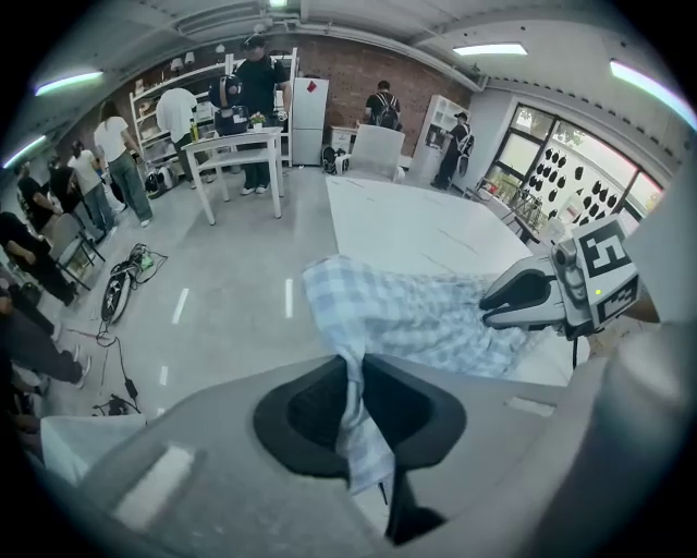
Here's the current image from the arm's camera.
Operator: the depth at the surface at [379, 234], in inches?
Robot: ~11.5 inches
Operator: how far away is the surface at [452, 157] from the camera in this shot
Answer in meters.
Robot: ~2.839 meters
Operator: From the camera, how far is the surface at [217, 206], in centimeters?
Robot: ~153.9 centimeters
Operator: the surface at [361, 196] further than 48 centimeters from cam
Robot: nope
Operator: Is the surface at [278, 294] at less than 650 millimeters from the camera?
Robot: nope
